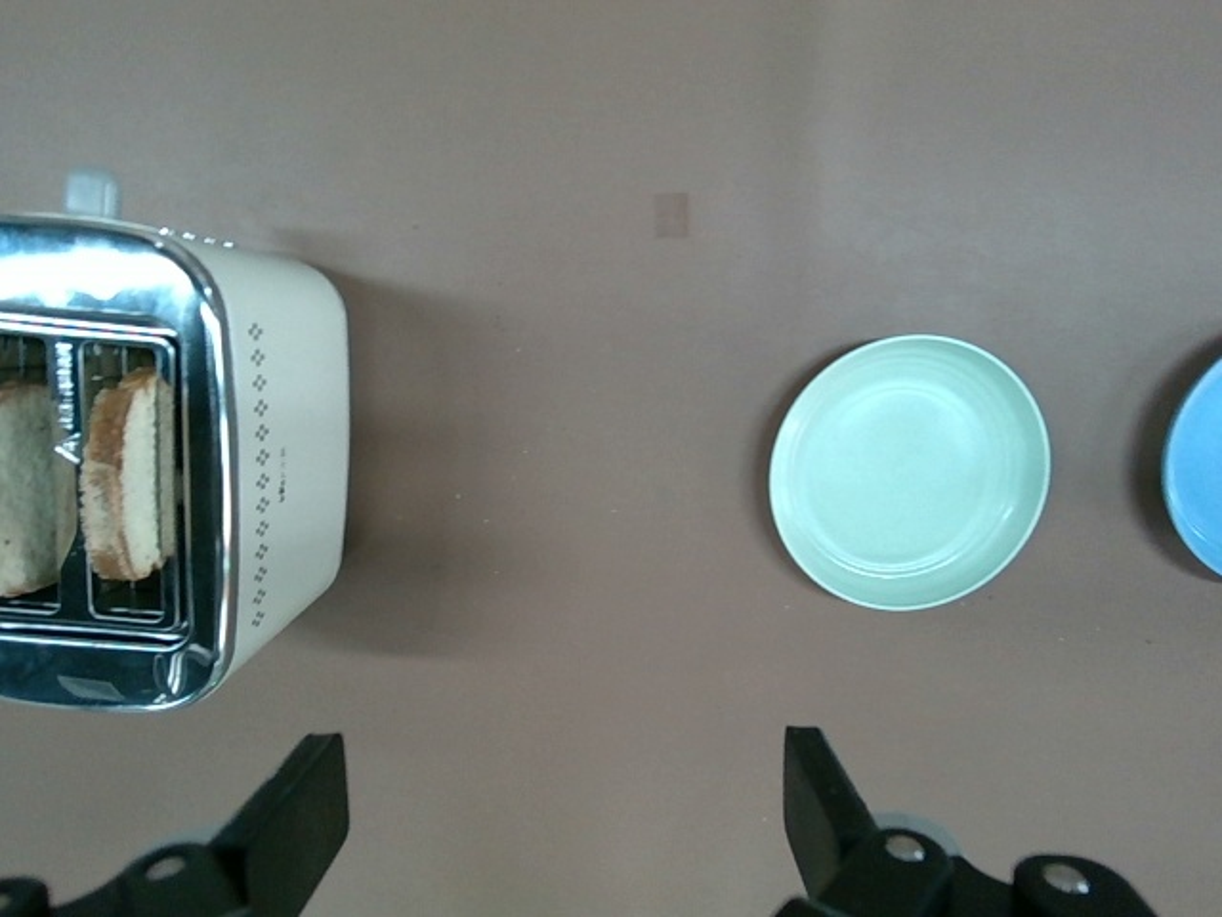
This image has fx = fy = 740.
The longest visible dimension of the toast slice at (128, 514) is 95mm.
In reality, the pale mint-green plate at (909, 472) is 200mm wide.
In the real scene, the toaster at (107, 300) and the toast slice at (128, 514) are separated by 101mm, point to point.
